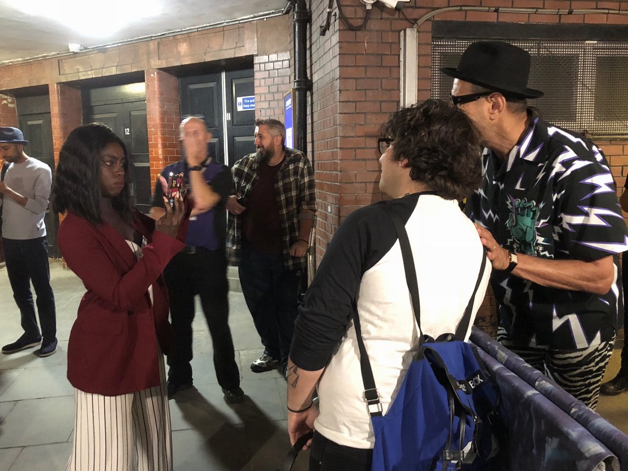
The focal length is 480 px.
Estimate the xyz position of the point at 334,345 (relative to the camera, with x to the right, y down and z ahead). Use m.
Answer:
(0.06, 0.31, 1.34)

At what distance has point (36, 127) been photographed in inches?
341

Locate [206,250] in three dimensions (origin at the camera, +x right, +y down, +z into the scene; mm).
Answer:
(-750, 104, 3358)

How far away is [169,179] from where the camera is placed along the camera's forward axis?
94.9 inches

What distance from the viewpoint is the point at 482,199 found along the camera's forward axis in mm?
2133

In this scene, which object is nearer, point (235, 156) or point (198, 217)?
point (198, 217)

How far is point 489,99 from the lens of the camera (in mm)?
1807

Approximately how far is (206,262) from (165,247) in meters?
1.54

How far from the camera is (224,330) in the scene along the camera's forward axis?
3469 millimetres

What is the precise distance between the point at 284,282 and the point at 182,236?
1.93 m

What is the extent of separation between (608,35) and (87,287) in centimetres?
422

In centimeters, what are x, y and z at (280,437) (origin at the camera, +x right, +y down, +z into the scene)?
(-21, 129, 303)

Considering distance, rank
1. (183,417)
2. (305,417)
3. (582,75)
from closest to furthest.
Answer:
1. (305,417)
2. (183,417)
3. (582,75)

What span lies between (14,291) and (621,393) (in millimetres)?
5179

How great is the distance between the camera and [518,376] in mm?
1412

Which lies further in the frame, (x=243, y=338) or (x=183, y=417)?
(x=243, y=338)

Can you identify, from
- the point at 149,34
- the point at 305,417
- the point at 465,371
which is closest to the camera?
the point at 465,371

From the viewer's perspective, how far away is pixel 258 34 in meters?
5.85

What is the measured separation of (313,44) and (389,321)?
4.00 metres

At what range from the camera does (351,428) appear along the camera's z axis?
51.9 inches

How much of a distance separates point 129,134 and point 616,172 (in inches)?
264

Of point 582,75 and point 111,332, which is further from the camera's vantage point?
point 582,75

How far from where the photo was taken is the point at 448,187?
1.31 metres
